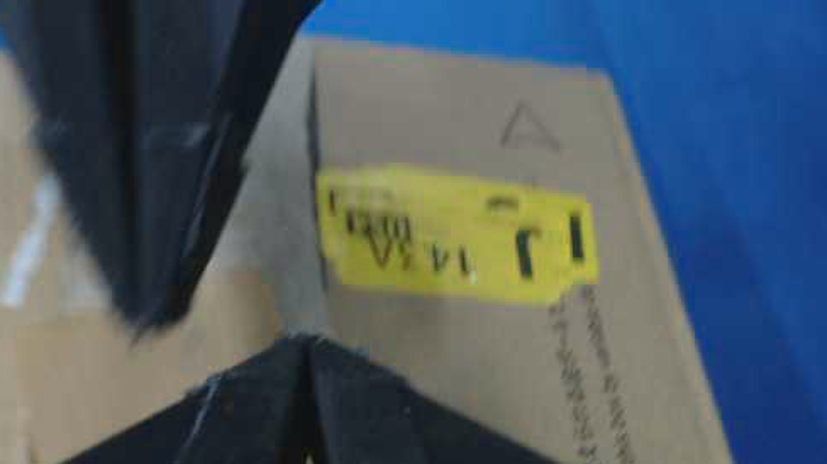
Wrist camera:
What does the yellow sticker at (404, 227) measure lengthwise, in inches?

Roughly 2.5 in.

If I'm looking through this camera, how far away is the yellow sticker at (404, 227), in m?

Roughly 0.234 m.

